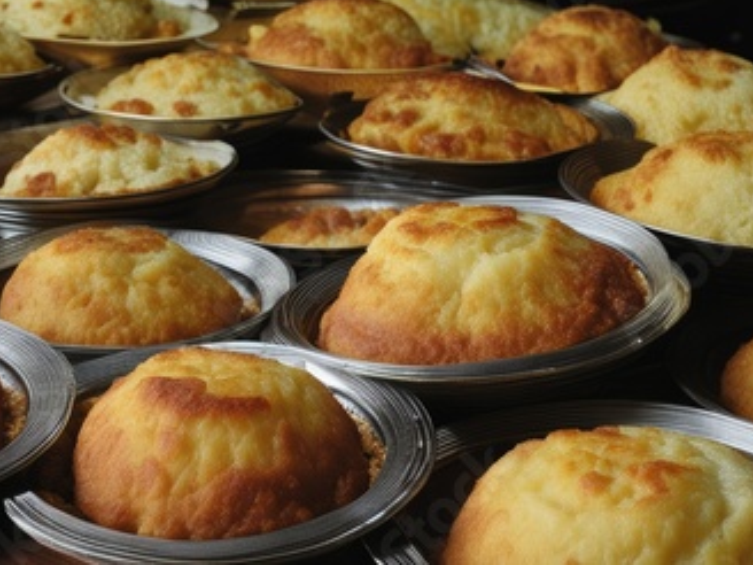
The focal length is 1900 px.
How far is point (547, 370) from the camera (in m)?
0.85
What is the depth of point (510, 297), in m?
0.91
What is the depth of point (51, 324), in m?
0.94
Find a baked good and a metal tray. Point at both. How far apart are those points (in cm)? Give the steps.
Baked good: at (478, 288), depth ≈ 90.9 cm
Metal tray: at (508, 370), depth ≈ 84.8 cm
Offset in the image plane ≈ 3.6 cm
Depth offset = 90.9 − 84.8 = 6.1 cm
Straight-line distance = √(offset in the image plane² + depth offset²) = √(3.6² + 6.1²) = 7.1 cm
